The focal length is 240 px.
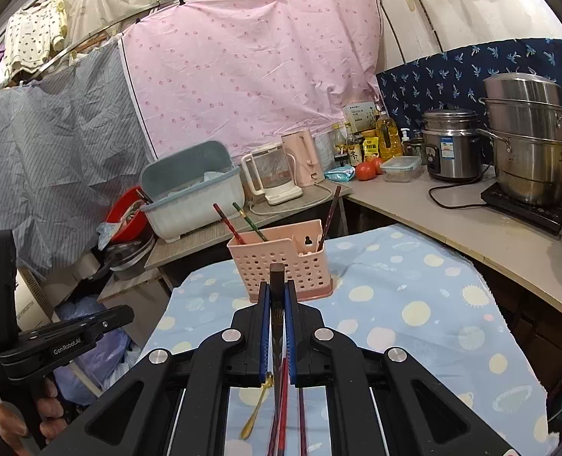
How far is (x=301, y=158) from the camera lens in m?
0.969

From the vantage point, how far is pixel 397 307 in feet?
1.214

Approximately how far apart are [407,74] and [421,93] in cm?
12.5

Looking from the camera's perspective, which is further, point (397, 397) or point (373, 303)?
point (373, 303)

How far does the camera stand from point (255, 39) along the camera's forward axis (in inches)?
35.28

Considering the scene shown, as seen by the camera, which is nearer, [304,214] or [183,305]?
[183,305]

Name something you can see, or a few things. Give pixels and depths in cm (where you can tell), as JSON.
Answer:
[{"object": "gold spoon", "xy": [255, 409], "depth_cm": 26.6}, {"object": "dark brown chopstick", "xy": [277, 274]}, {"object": "pink holder", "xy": [307, 265], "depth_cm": 44.2}]

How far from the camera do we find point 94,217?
87.0 centimetres

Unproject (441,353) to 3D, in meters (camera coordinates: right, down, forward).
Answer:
(0.239, 0.184, 0.254)

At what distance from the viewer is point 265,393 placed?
11.55 inches

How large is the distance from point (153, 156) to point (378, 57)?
4.523ft

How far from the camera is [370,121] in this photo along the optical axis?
47.41 inches

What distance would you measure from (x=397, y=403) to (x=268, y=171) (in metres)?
1.132

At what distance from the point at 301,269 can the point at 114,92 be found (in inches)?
45.26

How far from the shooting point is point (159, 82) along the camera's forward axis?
0.833 metres

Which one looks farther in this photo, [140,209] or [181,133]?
[181,133]

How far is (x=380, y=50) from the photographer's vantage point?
1026 millimetres

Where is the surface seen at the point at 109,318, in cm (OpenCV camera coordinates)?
(-15.0, 7.8, 15.5)
